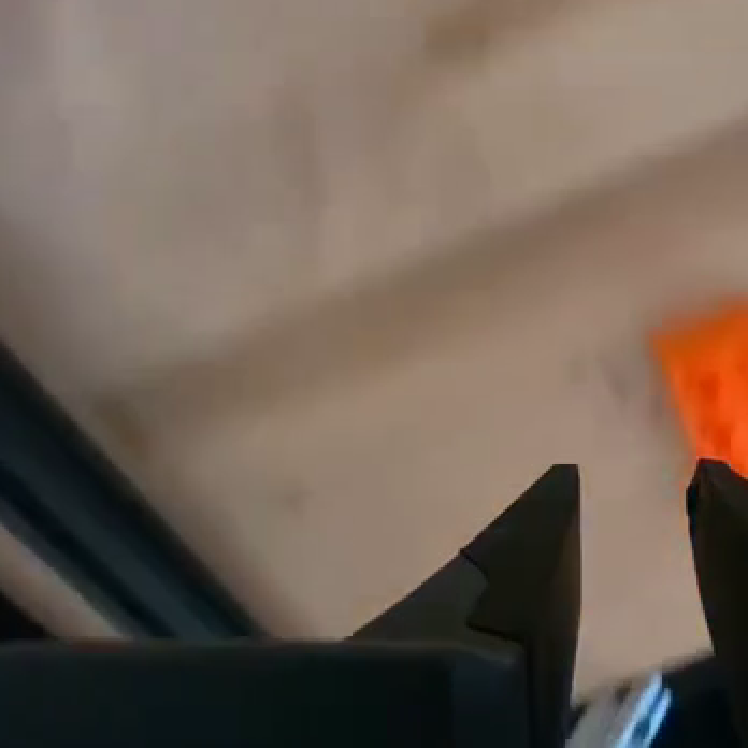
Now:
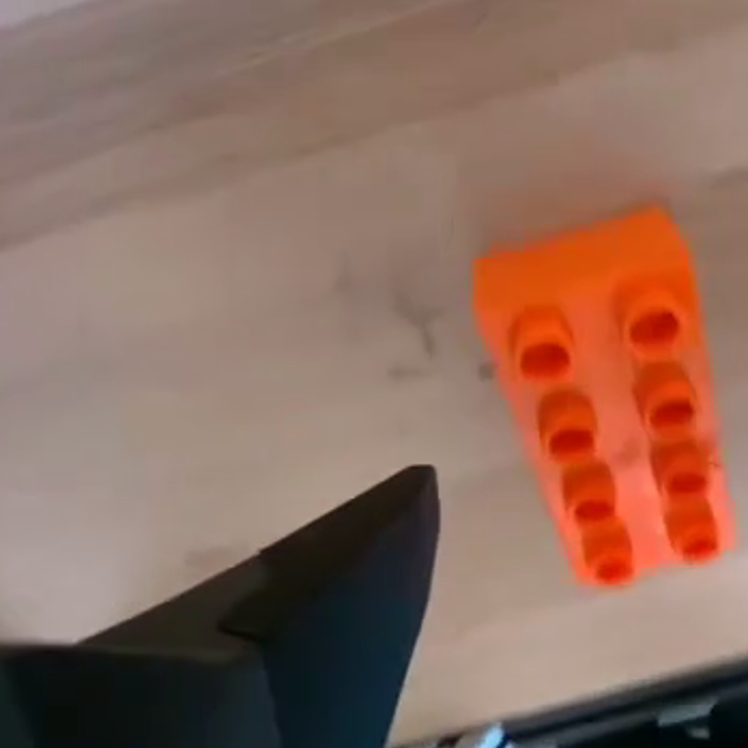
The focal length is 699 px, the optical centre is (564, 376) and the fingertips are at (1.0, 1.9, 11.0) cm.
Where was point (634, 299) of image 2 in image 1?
[745, 356]
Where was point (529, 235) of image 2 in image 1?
[673, 319]
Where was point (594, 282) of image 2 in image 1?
[721, 348]
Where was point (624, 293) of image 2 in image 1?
[739, 354]
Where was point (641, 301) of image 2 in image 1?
out of view
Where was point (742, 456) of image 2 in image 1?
out of view
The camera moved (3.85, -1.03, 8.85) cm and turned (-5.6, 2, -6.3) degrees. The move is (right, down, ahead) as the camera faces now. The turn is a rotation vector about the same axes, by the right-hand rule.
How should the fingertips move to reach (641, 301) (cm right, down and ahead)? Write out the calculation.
Same point in image 1: out of view, so can't triangulate
Depth by eye ≈ 11.2 cm
Right of the camera = (x - centre x) * depth / focal length = (641 - 564) * 11.2 / 699 = 1.2 cm
Down from the camera = (y - centre y) * depth / focal length = (301 - 376) * 11.2 / 699 = -1.2 cm
From the fingertips = (right, down, depth) - fingertips = (1.2, -1.2, 11.2) - (1.0, 1.9, 11.0) = (0.2, -3.1, 0.2) cm
Is that point where the fingertips would close? no
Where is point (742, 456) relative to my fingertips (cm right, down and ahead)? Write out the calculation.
Same point in image 1: out of view, so can't triangulate
Depth by eye ≈ 17.6 cm
Right of the camera = (x - centre x) * depth / focal length = (742 - 564) * 17.6 / 699 = 4.5 cm
Down from the camera = (y - centre y) * depth / focal length = (456 - 376) * 17.6 / 699 = 2.0 cm
From the fingertips = (right, down, depth) - fingertips = (4.5, 2.0, 17.6) - (1.0, 1.9, 11.0) = (3.5, 0.1, 6.6) cm
Is that point where the fingertips would close? no
